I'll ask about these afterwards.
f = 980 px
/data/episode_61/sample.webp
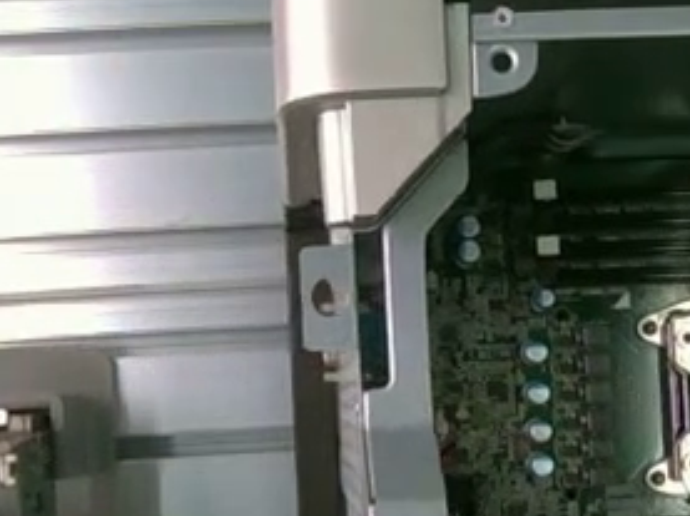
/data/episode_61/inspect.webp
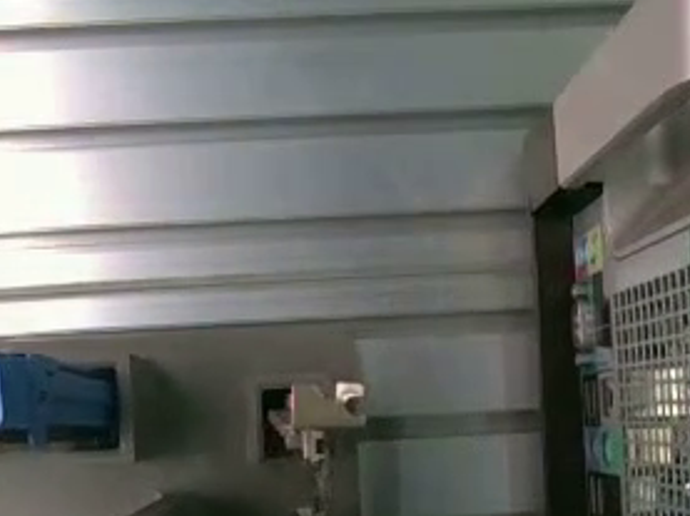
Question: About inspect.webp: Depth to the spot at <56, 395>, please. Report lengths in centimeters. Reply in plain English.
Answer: The depth is 25.9 centimetres.

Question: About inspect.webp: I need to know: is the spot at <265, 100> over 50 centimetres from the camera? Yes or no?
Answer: no

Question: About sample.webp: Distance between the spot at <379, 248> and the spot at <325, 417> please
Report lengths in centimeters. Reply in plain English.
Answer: Approximately 13.9 centimetres.

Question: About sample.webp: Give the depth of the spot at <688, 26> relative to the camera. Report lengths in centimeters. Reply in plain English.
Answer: Around 22.9 centimetres.

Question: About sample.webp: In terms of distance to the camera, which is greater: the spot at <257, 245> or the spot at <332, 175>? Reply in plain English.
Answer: The spot at <257, 245>, it's more distant.

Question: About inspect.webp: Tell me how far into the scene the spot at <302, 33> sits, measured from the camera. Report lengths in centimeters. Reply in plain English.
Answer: Maybe 40.2 centimetres.

